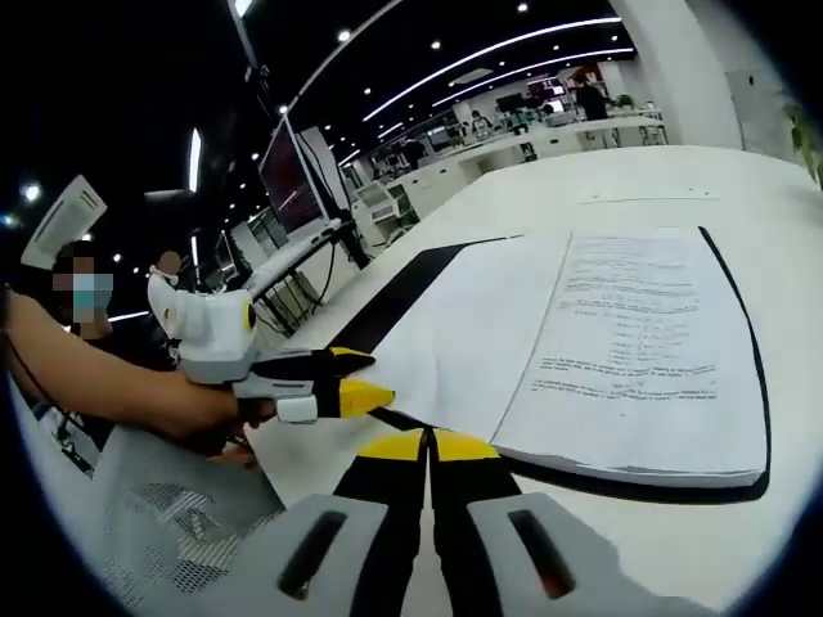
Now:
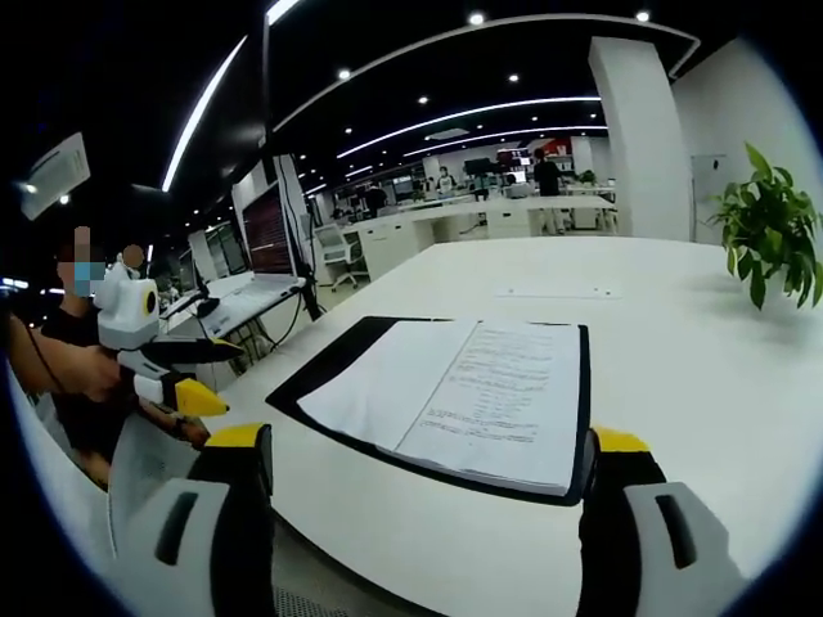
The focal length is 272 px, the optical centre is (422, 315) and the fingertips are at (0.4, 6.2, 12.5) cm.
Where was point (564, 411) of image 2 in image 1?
[735, 341]
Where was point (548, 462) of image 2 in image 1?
[741, 432]
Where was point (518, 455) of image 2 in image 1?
[702, 424]
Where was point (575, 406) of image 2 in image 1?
[745, 332]
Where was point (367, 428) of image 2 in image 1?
[440, 402]
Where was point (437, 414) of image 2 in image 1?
[557, 366]
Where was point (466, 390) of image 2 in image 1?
[590, 320]
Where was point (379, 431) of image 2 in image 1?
[463, 406]
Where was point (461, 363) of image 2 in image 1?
[569, 281]
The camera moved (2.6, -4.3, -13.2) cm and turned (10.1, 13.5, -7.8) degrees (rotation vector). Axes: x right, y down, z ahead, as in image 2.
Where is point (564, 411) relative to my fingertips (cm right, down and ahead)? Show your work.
Match in image 1: (735, 341)
Lens distortion: too large to triangulate
Depth ≈ 26.0 cm
Right of the camera ≈ 15.9 cm
Down from the camera ≈ 10.8 cm
From the fingertips = (right, down, depth) − fingertips = (15.9, 10.8, 26.0) − (0.4, 6.2, 12.5) = (15.5, 4.6, 13.5) cm
If I closed now, would that point be between the fingertips? no
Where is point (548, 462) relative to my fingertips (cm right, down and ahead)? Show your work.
Match in image 1: (741, 432)
Lens distortion: too large to triangulate
Depth ≈ 21.0 cm
Right of the camera ≈ 12.0 cm
Down from the camera ≈ 13.9 cm
From the fingertips = (right, down, depth) − fingertips = (12.0, 13.9, 21.0) − (0.4, 6.2, 12.5) = (11.6, 7.7, 8.5) cm
If I closed now, would that point be between the fingertips? no
